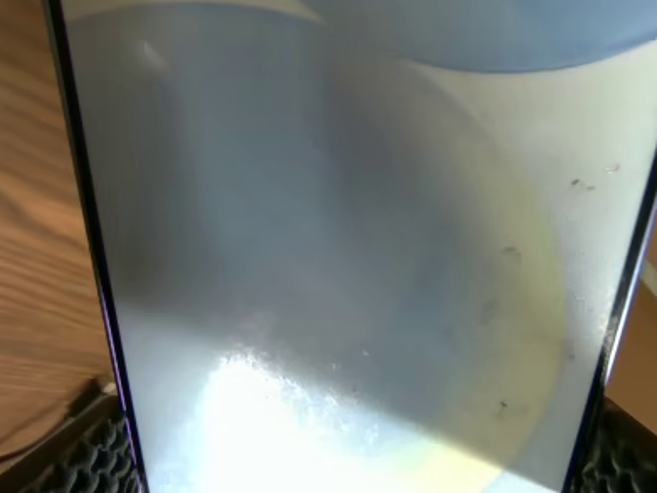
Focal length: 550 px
Prompt: Please identify which of the point at column 377, row 441 and the point at column 78, row 276 is nearest the camera.
Response: The point at column 377, row 441.

Prompt: Compute the depth of the point at column 593, row 175 in camera coordinates.
Response: Around 66 millimetres.

Prompt: Now find how far the point at column 78, row 276 is from the point at column 523, row 451.
Response: ~184 millimetres

Prompt: What's the difference between how far the point at column 338, row 492 is and how far the point at column 84, row 169 is from the camera?
Response: Looks like 22 millimetres.

Prompt: Work out how far the point at column 209, row 54 is from the camera's viewpoint.
Response: Looks like 63 millimetres.

Prompt: please estimate depth for the point at column 523, row 451
Response: The camera is 86 millimetres from the point at column 523, row 451.

